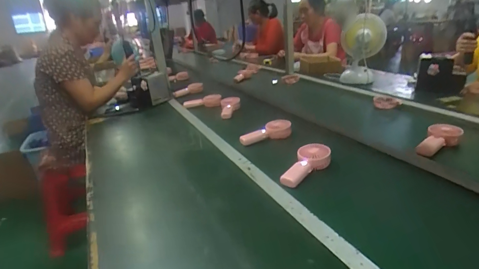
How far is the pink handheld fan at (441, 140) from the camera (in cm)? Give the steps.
Edges: (415, 151), (463, 129)
Actual size ~ 14.9 cm
Size in the image = sqrt((463 - 415)**2 + (151 - 129)**2) = 53 px
Focal length ~ 320 px
Depth = focal length * actual size / size in the image = 320 * 14.9 / 53 = 90.0 cm
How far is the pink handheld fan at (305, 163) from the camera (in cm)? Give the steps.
Edges: (279, 181), (330, 148)
Actual size ~ 15.8 cm
Size in the image = sqrt((330 - 279)**2 + (181 - 148)**2) = 61 px
Depth = focal length * actual size / size in the image = 320 * 15.8 / 61 = 82.9 cm
